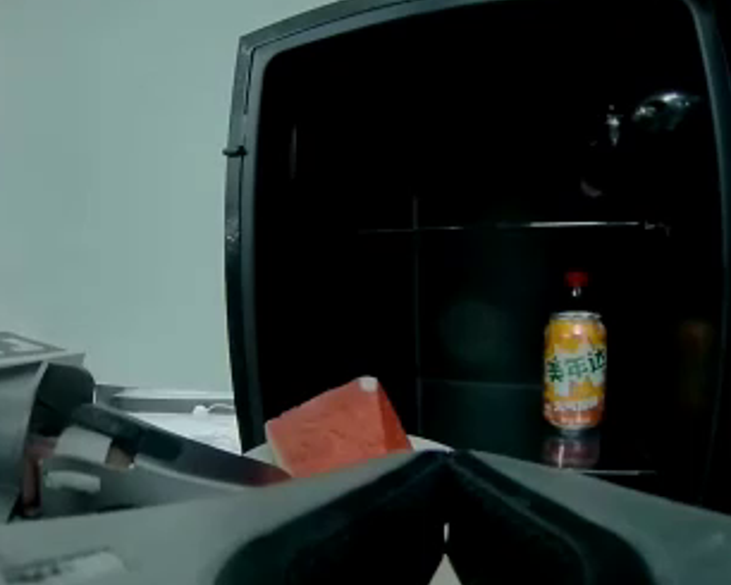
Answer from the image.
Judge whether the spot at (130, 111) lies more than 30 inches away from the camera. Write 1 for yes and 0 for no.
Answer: 1
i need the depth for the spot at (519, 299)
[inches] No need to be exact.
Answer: About 18 inches.
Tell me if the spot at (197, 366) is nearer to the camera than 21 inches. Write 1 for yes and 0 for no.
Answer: 0
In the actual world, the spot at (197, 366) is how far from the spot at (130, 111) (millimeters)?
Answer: About 787 millimeters.
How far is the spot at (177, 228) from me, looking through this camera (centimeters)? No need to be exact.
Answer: About 100 centimeters.
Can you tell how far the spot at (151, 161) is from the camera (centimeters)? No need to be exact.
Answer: About 98 centimeters.
